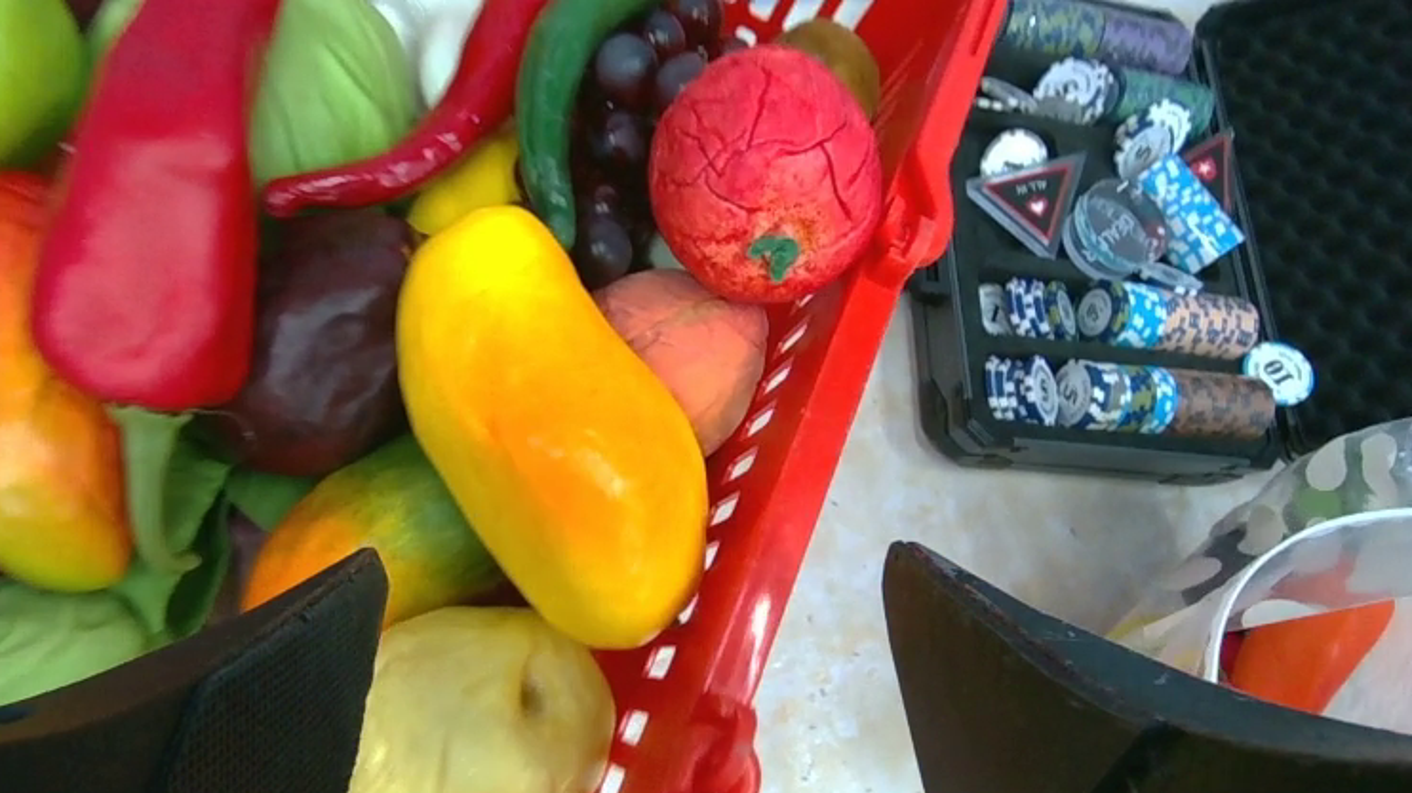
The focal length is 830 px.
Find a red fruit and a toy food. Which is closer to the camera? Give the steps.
Red fruit: pixel (764, 160), depth ≈ 20.0 cm
Toy food: pixel (695, 337), depth ≈ 24.0 cm
Comparison: 20.0 < 24.0
Closer to the camera: red fruit
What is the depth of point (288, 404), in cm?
22.5
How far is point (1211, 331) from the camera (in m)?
0.477
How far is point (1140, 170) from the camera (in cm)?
51.6
